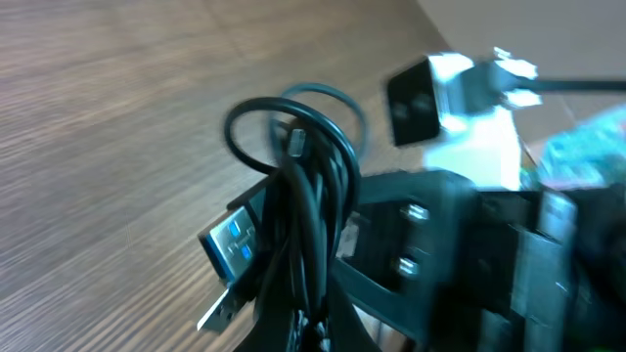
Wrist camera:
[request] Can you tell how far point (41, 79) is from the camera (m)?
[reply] 0.242 m from the camera.
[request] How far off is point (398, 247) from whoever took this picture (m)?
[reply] I'd say 0.126 m.
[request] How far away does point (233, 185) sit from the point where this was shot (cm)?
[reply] Maybe 29.7 cm.
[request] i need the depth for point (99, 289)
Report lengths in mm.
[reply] Maybe 217 mm.
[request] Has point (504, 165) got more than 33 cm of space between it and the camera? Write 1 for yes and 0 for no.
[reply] 0
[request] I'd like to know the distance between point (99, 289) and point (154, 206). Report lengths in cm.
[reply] 6.9 cm or so.
